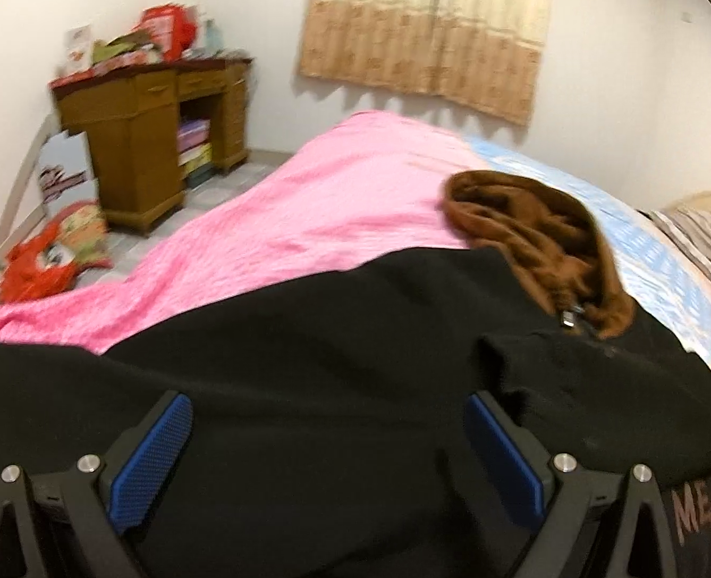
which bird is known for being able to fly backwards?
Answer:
The hummingbird
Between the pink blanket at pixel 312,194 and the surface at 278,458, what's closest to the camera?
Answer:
The surface at 278,458.
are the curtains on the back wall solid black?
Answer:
No, they're cream and tan with a pattern.
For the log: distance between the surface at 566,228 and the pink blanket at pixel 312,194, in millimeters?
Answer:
308 millimetres.
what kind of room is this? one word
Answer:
Bedroom
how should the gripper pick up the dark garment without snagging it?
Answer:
Pinch a loose fold of the fabric away from the zipper and lift slowly.
